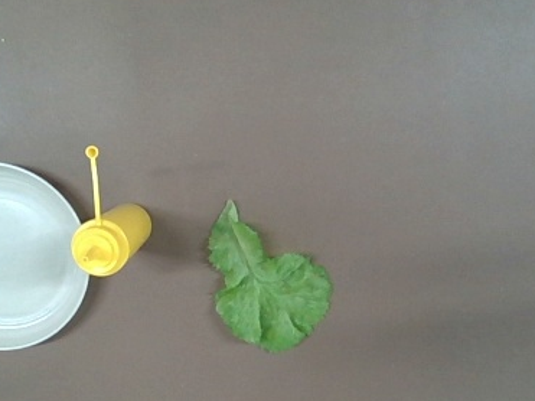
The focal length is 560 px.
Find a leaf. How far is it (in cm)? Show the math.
Location: (268, 289)
Edge pixels: (208, 250), (314, 327)
Apparent size = √((314 − 208)² + (327 − 250)²) = 131 px
Actual size ≈ 14.3 cm
Distance = focal length × actual size / apparent size = 560 × 14.3 / 131 = 61.1 cm
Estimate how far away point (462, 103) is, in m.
0.57
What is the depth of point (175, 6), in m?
0.55
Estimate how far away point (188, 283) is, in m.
0.60
